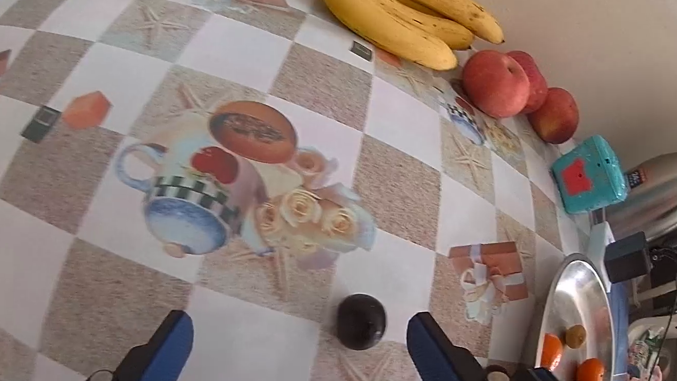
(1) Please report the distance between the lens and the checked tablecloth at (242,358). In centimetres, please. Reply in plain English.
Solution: Its depth is about 13.6 cm.
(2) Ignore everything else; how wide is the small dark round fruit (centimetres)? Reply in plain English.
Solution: I'd estimate 2.6 cm.
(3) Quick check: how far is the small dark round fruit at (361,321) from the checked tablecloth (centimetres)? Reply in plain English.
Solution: Looks like 5.8 cm.
